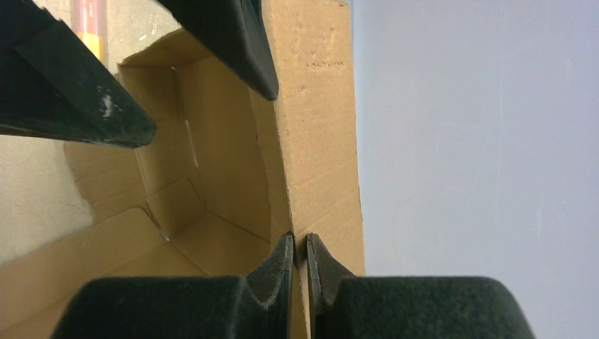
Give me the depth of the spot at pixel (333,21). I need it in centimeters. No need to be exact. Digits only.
15
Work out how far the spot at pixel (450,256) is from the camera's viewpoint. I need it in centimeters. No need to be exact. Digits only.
46
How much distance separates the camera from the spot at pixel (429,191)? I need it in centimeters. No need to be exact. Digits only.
48
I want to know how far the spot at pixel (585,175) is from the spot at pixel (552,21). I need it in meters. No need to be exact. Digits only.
0.18
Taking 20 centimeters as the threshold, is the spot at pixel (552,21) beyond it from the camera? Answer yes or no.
Yes
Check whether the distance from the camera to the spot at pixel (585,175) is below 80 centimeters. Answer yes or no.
Yes
